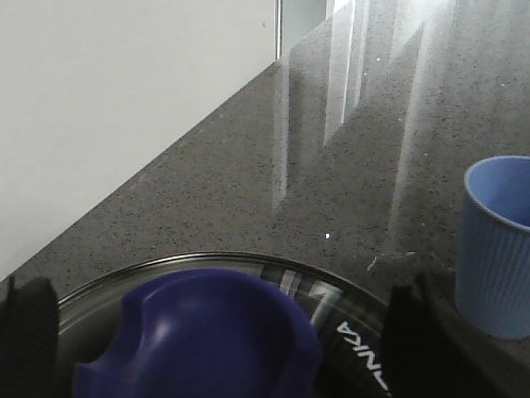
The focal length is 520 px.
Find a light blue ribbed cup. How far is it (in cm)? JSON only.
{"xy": [510, 264], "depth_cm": 31.5}
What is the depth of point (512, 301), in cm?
33.2
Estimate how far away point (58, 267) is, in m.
0.42
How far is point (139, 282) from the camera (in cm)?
21.4
